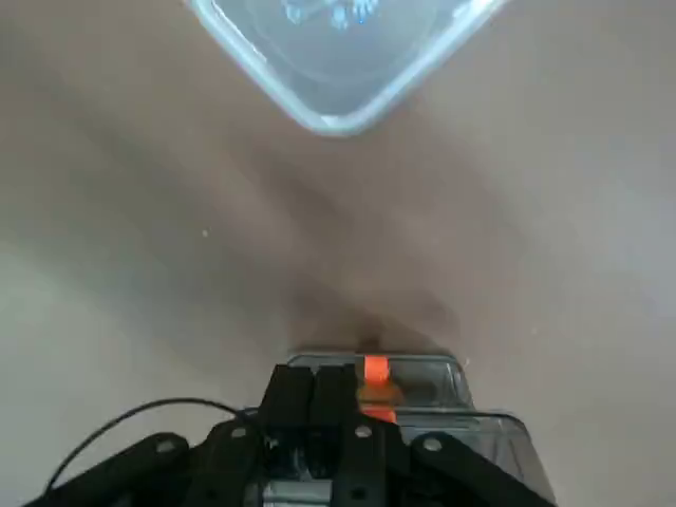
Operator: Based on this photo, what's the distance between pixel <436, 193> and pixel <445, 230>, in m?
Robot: 0.025
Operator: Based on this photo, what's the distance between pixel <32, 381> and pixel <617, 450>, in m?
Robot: 0.496
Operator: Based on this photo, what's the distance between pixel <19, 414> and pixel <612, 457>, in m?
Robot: 0.523
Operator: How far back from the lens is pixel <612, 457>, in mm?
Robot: 346
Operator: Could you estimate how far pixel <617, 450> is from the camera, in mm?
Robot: 340
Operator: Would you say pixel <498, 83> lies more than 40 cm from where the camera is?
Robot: no
